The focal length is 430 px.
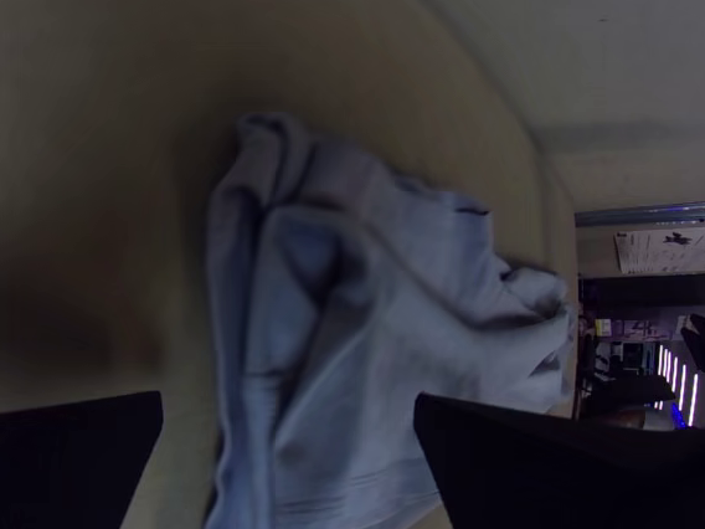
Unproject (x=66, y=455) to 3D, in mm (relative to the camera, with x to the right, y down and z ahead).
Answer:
(-45, 31, 53)

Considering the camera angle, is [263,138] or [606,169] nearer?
[263,138]

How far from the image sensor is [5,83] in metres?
0.08

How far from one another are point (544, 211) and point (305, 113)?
51.9cm

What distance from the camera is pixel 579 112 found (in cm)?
50.8

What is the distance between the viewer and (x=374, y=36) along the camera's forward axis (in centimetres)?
24.4

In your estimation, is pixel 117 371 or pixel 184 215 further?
pixel 184 215

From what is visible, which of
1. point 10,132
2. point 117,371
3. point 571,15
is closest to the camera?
point 10,132

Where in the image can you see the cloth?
(390, 325)

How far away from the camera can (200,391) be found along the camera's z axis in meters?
0.13

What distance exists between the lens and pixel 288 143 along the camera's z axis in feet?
0.45

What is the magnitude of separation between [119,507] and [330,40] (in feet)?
0.73

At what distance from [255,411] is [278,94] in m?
0.13

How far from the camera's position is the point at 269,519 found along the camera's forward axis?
0.13 meters

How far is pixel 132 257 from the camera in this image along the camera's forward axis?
0.386 feet

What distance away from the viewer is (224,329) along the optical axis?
0.432ft

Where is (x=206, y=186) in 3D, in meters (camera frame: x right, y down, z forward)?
(-0.049, -0.027, 0.141)

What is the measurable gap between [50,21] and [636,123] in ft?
2.22
